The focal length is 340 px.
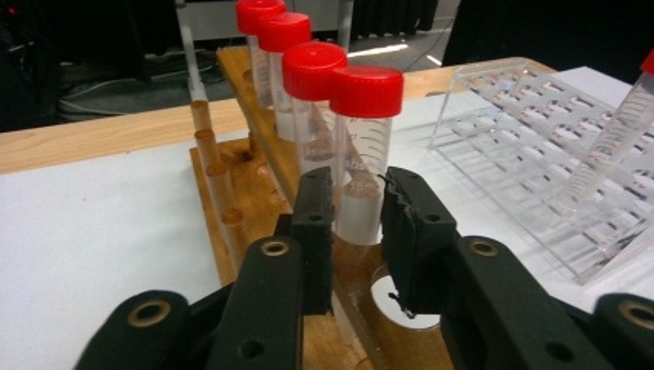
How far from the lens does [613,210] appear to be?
19.4 centimetres

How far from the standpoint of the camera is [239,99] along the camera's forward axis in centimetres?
18.1

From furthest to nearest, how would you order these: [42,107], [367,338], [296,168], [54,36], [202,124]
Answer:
[54,36] > [42,107] > [202,124] > [296,168] > [367,338]

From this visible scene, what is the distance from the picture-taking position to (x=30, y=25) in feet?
4.428

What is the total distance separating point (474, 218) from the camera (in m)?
0.242

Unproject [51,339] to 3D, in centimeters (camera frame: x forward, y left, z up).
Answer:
(16.0, 13.2, -7.4)

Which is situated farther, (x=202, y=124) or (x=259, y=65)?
(x=202, y=124)

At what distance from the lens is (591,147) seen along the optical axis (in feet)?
0.625

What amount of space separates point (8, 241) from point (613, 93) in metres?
0.617

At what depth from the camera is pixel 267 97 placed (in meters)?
0.163

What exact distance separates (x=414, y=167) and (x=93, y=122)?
1.024 ft

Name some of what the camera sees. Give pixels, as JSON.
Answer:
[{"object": "rack", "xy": [238, 191]}]

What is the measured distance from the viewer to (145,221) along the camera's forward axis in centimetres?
21.7

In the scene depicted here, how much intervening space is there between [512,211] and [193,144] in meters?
0.258

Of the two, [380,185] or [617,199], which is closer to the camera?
[380,185]

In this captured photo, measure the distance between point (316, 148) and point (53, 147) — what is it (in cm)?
30.0

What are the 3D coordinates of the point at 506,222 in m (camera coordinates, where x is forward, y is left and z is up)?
(0.241, -0.130, -0.027)

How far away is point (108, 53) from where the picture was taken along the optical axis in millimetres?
1389
